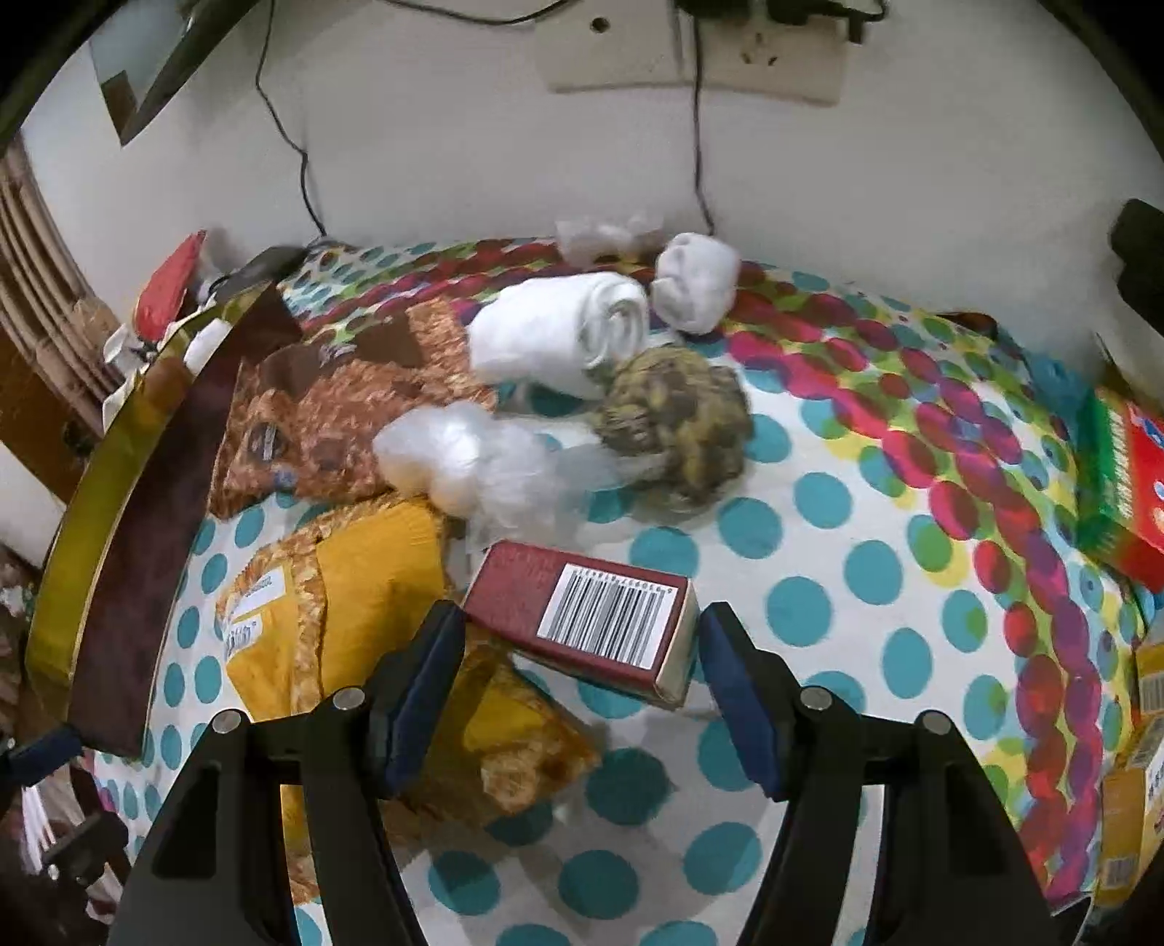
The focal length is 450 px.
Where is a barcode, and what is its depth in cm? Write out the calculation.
Position in the image: (608, 615)
Edges: (595, 655), (617, 575)
Size in the image = sqrt((617 - 595)^2 + (655 - 575)^2) = 83 px
True size: about 2.1 cm
Distance from the camera = focal length * true size / size in the image = 450 * 2.1 / 83 = 11.4 cm
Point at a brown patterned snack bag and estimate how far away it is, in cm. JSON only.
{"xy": [309, 412], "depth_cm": 17.0}
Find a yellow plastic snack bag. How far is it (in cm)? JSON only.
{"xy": [321, 602], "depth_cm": 11.7}
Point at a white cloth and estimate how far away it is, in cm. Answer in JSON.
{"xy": [559, 333], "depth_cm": 15.9}
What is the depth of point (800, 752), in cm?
6.3
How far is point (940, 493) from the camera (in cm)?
14.4
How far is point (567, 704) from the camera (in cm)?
13.0
